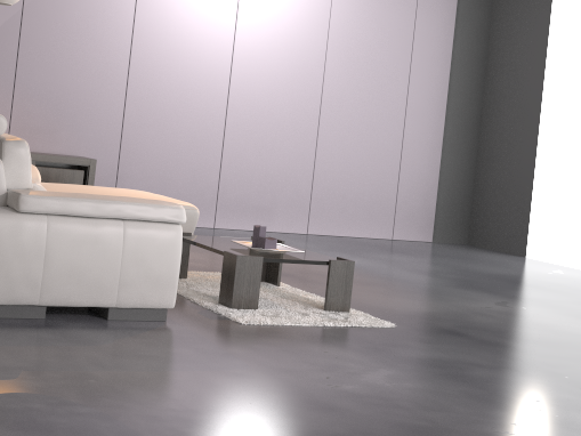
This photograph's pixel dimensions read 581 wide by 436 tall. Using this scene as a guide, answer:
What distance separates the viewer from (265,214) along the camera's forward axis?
31.5 ft

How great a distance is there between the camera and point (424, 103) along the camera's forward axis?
34.0 feet

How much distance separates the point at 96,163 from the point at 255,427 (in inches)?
233

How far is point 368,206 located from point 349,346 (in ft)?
18.6

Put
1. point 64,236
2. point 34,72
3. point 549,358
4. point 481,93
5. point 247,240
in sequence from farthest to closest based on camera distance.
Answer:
point 481,93 → point 34,72 → point 247,240 → point 549,358 → point 64,236

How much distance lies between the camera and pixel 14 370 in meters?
3.42

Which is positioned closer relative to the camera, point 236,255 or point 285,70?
point 236,255

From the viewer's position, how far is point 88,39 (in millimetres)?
8534

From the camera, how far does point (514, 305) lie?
657 cm

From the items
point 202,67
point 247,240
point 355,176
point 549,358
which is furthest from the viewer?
point 355,176

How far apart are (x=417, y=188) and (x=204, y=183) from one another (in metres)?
2.39

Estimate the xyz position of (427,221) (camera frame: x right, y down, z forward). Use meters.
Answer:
(1.40, 0.03, 10.55)

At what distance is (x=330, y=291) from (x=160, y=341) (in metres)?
1.40

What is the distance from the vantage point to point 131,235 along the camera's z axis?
4449mm

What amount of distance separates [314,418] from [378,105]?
7.04m

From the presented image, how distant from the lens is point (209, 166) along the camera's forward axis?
9.26 m

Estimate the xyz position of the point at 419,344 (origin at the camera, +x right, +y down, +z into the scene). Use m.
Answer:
(0.59, 0.58, 4.84)

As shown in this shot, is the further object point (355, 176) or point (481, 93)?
point (481, 93)

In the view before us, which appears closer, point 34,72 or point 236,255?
point 236,255

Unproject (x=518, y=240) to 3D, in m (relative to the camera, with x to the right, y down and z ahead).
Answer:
(2.23, 0.21, 10.22)

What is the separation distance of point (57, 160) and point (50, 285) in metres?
4.00

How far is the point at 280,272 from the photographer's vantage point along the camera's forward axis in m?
6.07

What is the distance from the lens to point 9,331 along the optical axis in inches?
158
